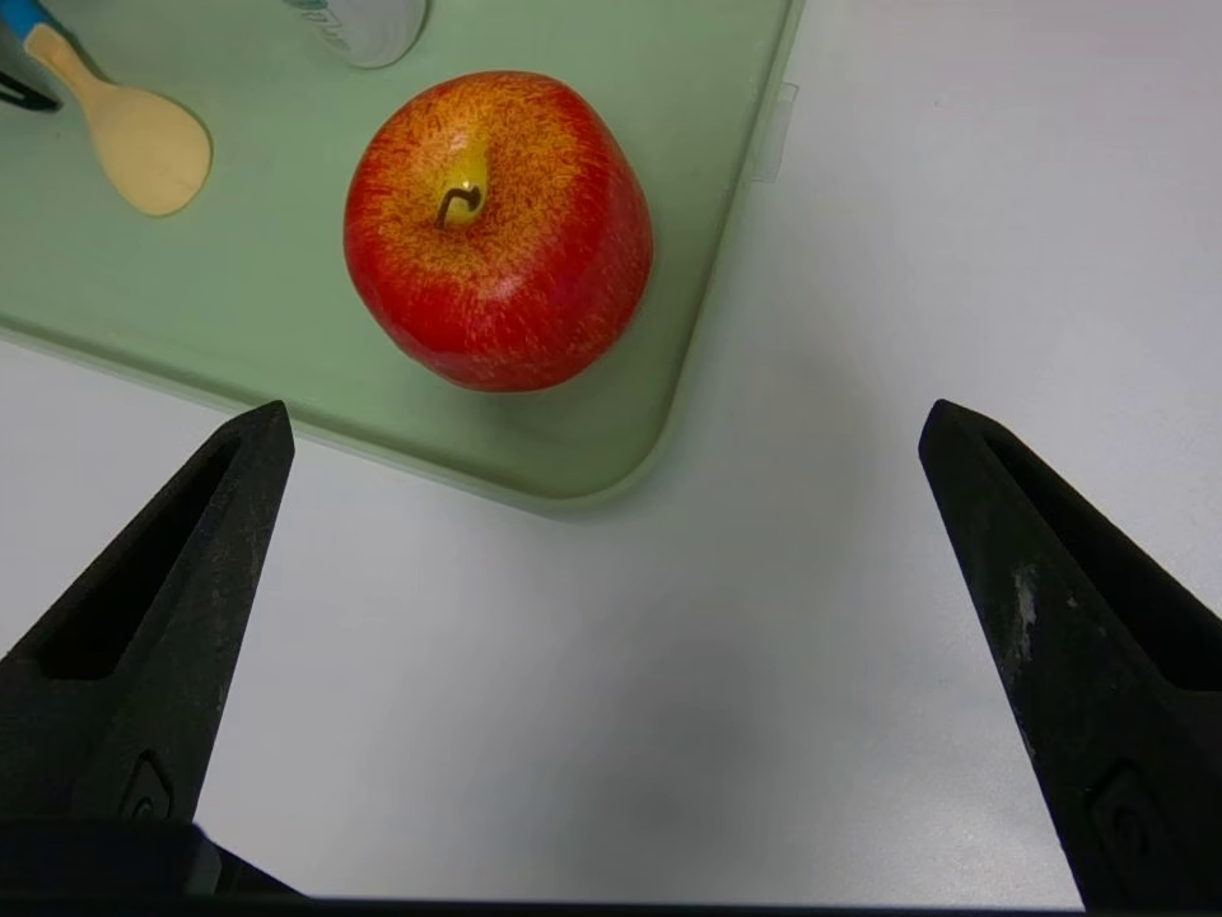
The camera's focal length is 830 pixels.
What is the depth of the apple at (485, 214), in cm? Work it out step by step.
Actual span: about 7.9 cm
Opposite edges: (404, 106), (595, 361)
Span in the image = sqrt((595 - 404)^2 + (361 - 106)^2) = 319 px
Depth = focal length * actual span / span in the image = 830 * 7.9 / 319 = 20.6 cm
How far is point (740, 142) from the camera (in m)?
0.242
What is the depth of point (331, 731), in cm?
26.8
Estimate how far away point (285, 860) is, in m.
0.268
